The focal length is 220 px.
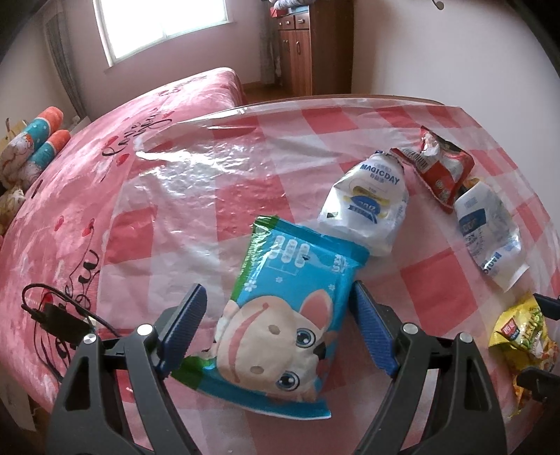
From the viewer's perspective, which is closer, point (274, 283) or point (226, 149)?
point (274, 283)

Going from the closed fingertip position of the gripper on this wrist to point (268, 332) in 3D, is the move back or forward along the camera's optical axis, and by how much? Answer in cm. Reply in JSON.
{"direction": "back", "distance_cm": 4.7}

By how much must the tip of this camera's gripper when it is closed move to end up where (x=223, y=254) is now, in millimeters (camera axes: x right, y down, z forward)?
(-36, -17, 11)

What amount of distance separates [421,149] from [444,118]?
0.510 feet

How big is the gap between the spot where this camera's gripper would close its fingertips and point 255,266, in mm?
30

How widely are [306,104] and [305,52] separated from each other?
133.2 centimetres

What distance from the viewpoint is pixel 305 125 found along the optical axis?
0.228 m

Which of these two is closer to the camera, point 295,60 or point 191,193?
point 191,193

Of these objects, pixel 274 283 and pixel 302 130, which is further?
pixel 302 130

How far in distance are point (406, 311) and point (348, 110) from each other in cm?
25.1

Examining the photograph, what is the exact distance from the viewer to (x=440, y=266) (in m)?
0.120

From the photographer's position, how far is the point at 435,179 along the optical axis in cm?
14.4

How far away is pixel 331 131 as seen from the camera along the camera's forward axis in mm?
218

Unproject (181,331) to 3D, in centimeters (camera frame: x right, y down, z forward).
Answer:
(-4.2, 4.5, 8.0)

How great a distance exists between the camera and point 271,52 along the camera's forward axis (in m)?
1.675

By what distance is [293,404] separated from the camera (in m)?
0.070

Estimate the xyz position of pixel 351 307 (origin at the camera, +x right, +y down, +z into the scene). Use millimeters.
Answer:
(40, 42, 105)

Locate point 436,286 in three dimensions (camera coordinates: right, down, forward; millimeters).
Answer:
(109, 39, 113)

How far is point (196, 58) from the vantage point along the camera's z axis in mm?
1607

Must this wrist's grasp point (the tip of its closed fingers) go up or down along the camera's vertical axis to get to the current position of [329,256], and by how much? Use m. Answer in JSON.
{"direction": "up", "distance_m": 0.020}

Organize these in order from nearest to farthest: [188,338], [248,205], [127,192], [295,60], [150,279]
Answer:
1. [188,338]
2. [150,279]
3. [248,205]
4. [127,192]
5. [295,60]

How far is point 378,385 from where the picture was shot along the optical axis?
8.5 cm

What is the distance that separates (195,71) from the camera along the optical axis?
1.723 meters

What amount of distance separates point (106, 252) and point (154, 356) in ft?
0.461

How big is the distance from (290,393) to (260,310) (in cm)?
4.0

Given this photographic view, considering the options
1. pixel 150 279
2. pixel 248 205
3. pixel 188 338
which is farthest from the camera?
pixel 248 205

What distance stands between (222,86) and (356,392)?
38.64 inches
